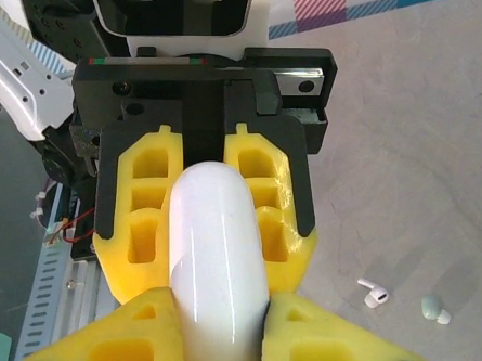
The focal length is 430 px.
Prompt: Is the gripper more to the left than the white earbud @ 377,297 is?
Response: Yes

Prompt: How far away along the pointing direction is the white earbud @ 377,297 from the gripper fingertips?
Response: About 22.9 centimetres

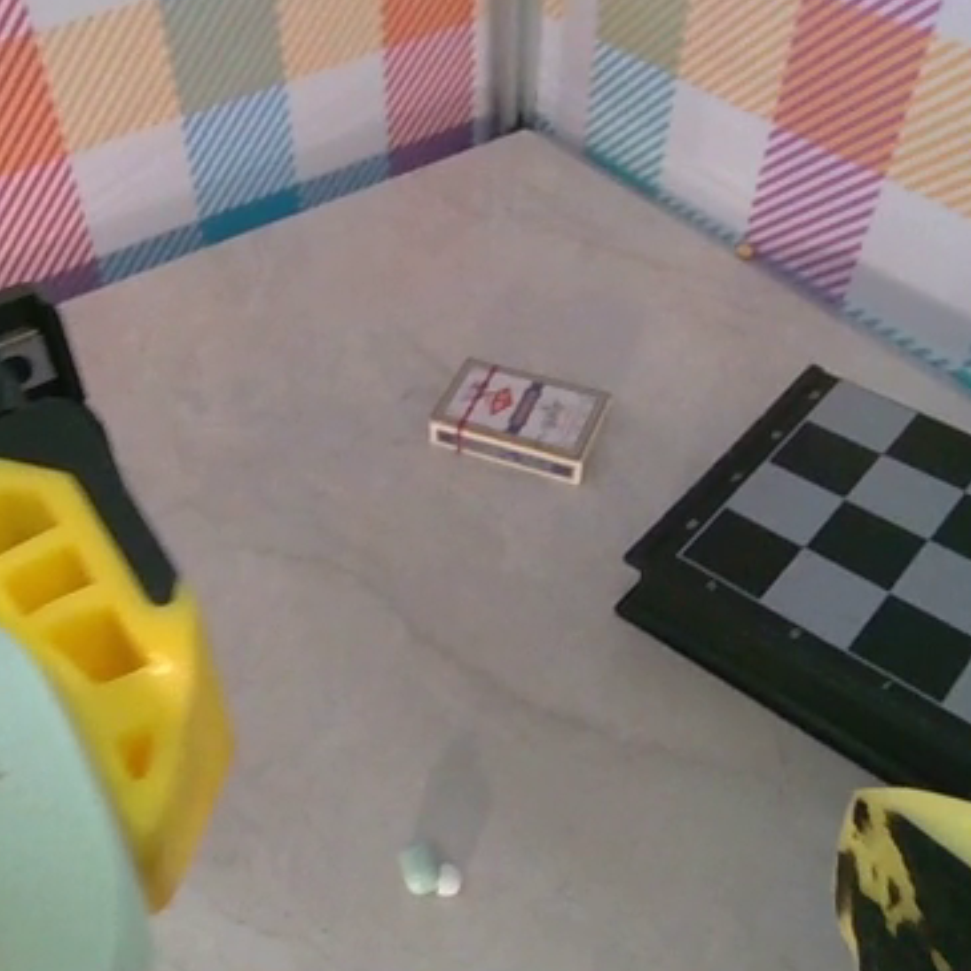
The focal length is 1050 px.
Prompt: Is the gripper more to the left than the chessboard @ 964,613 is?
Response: Yes

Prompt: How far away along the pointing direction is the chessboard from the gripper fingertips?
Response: About 30.2 centimetres

